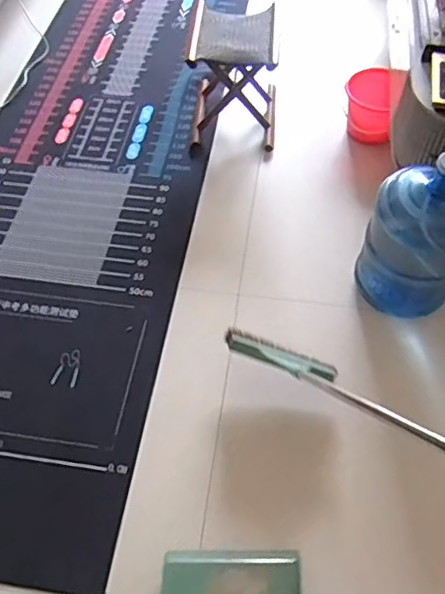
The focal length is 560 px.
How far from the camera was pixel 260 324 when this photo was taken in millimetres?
1529

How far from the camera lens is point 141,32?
7.113ft

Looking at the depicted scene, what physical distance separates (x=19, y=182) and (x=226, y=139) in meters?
0.678

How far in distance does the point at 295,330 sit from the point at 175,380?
34.3 centimetres

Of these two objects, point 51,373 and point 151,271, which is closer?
point 51,373

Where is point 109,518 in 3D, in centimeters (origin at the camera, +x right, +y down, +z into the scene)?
(-25.5, 50.0, 129.1)

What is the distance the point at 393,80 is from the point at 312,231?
0.534 m

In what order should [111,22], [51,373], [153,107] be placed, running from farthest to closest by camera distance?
[111,22] > [153,107] > [51,373]

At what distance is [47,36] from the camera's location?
211.8 cm

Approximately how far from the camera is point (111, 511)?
1.295 m

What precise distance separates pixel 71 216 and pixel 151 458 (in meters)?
0.792

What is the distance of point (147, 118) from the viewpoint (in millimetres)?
1942

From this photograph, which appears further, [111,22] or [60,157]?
[111,22]

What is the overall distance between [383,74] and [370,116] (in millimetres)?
149

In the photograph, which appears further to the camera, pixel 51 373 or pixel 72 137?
pixel 72 137

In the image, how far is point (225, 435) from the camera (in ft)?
4.645

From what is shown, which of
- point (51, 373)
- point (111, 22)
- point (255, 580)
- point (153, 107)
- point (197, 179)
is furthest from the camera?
point (111, 22)

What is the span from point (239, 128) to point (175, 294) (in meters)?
0.627

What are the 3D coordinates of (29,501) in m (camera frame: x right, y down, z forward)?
(-0.444, 0.470, 1.318)

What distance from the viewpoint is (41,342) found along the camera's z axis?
1.487m

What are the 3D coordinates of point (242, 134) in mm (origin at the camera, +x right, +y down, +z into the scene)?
(67, -536, 1828)

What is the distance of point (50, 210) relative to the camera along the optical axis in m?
1.734

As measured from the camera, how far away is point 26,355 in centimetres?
148.0
